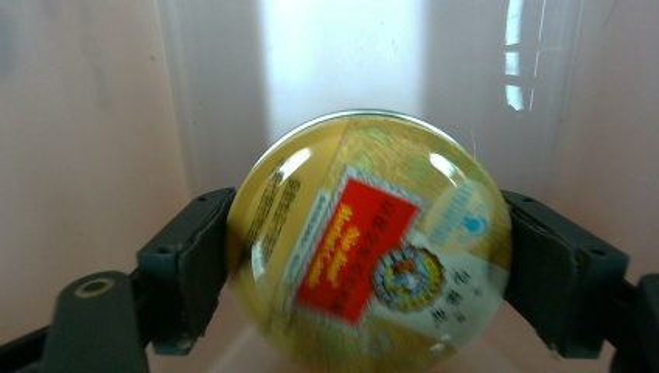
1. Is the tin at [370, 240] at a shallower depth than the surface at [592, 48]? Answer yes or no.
yes
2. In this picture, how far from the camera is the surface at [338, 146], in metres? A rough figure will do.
Roughly 0.07 metres.
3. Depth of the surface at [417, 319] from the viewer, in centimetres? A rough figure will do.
Its depth is about 7 centimetres.
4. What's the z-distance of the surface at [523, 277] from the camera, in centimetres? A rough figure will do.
It's about 7 centimetres away.
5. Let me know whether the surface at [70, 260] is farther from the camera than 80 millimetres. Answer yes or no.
yes
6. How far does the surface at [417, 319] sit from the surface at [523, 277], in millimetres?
Estimated: 25 millimetres.
